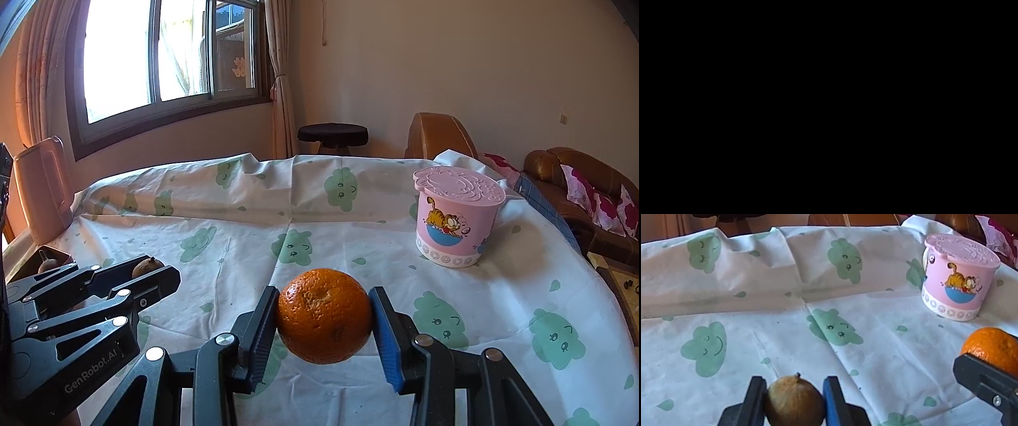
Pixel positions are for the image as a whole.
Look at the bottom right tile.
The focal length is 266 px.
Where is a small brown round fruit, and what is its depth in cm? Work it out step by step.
Pixel: (794, 413)
Edges: (770, 424), (818, 391)
Apparent size = √((818 - 770)² + (424 - 391)²) = 58 px
Real size ≈ 2.4 cm
Depth = focal length · real size / apparent size = 266 · 2.4 / 58 = 11.0 cm
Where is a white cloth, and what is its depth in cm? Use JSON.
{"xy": [714, 333], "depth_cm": 25.1}
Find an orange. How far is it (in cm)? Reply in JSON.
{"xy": [993, 349], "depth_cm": 11.4}
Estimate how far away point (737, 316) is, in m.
0.272
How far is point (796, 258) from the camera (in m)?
0.316
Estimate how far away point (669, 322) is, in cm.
25.8
